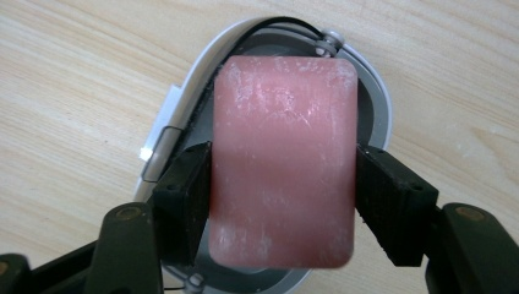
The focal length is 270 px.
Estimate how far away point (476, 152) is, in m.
0.155
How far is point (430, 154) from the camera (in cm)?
15.7
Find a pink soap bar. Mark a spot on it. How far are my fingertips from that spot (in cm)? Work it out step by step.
Where the fingertips would meet: pixel (279, 167), depth ≈ 11.2 cm
Pink soap bar: pixel (285, 123), depth ≈ 8.3 cm
Ahead = object depth - fingertip depth = 8.3 - 11.2 = -2.9 cm
Right of the fingertips ≈ -0.1 cm
Down from the fingertips ≈ -1.6 cm
Distance = √(ahead² + right² + down²) = √((-2.9)² + (-0.1)² + (-1.6)²) = 3.3 cm
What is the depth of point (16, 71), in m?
0.159
